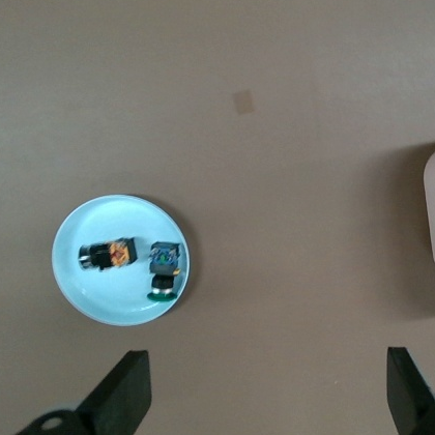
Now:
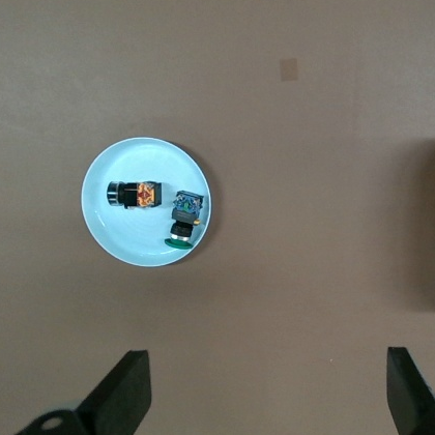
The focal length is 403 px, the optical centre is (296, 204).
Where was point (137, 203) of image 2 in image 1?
[112, 263]
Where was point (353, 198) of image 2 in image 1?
[330, 220]
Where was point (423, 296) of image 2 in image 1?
[415, 304]
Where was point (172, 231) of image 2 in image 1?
[153, 285]
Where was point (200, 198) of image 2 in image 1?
[175, 247]
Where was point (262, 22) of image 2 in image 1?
[208, 58]
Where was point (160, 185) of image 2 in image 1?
[132, 241]
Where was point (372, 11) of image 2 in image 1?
[318, 30]
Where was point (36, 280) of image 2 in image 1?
[22, 356]
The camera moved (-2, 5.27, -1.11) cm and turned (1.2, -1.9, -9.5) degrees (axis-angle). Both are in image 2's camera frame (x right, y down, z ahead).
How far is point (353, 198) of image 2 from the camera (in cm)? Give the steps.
Same point in image 1: (330, 220)
Lens distortion: small
With the camera's turn undone = (330, 220) rotated by (-1.2, 1.9, 9.5) degrees = (340, 235)
Parallax in y = 235 - 198 = 37 px
Pixels from centre = 235 - 204 = 31 px
Depth = (focal length * move down - pixels from centre * move ahead) / parallax = (403 * 5.27 - 31 * (-1.11)) / 37 = (2123.81 - (-34.41)) / 37 = 2158.22 / 37 = 58.3 cm
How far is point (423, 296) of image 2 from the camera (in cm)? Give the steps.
Same point in image 1: (415, 304)
Lens distortion: small
With the camera's turn undone = (415, 304) rotated by (-1.2, 1.9, 9.5) degrees = (411, 334)
Parallax in y = 334 - 296 = 38 px
Pixels from centre = 334 - 204 = 130 px
Depth = (focal length * move down - pixels from centre * move ahead) / parallax = (403 * 5.27 - 130 * (-1.11)) / 38 = (2123.81 - (-144.3)) / 38 = 2268.11 / 38 = 59.7 cm
